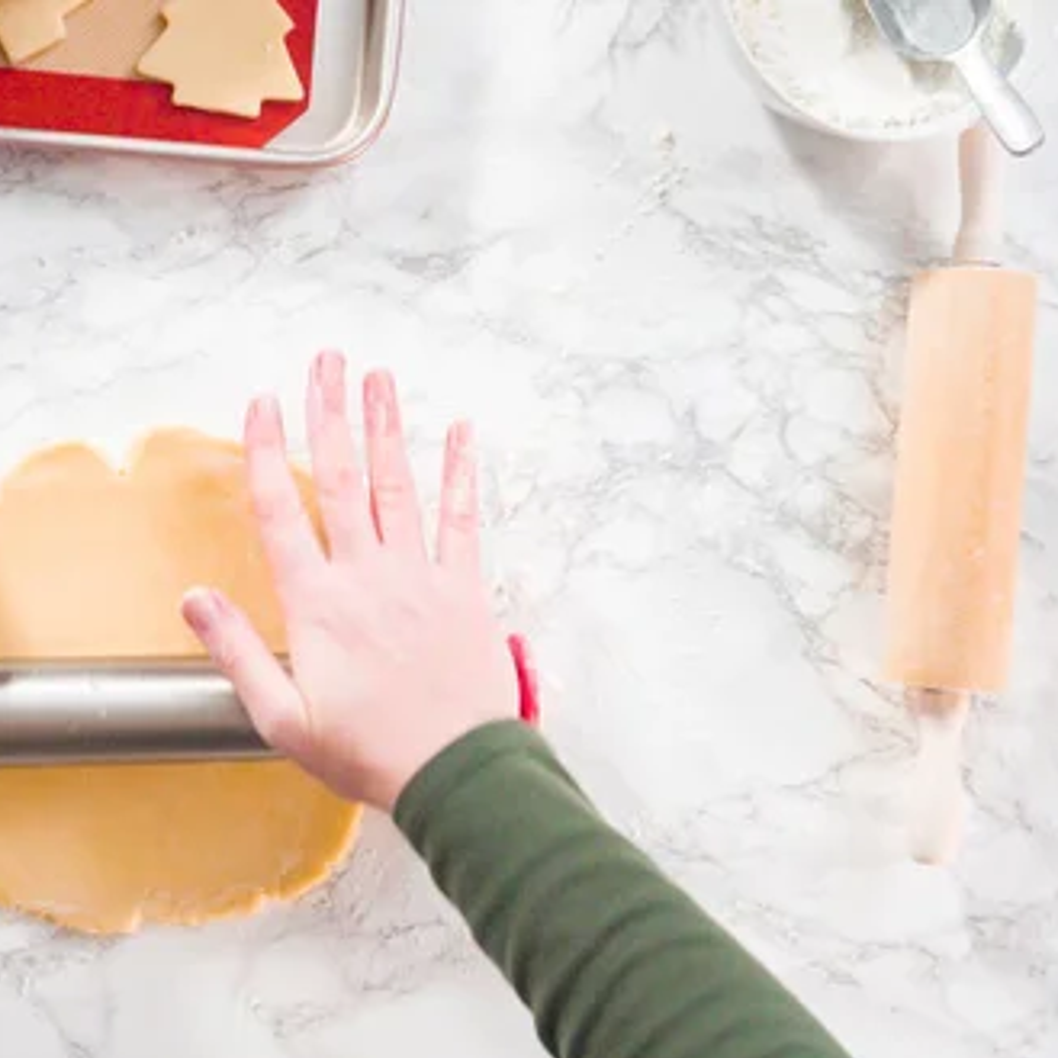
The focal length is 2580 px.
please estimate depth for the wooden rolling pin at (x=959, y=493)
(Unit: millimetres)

Depth: 1112 millimetres.

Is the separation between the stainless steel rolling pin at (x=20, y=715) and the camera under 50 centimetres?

no

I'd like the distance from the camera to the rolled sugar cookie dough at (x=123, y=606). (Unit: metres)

Close to 1.111 metres.

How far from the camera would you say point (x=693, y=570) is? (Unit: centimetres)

The depth is 116.5 centimetres.

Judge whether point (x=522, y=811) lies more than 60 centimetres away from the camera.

yes

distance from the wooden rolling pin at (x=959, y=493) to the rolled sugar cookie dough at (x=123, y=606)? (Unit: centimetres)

Around 36.4 centimetres.

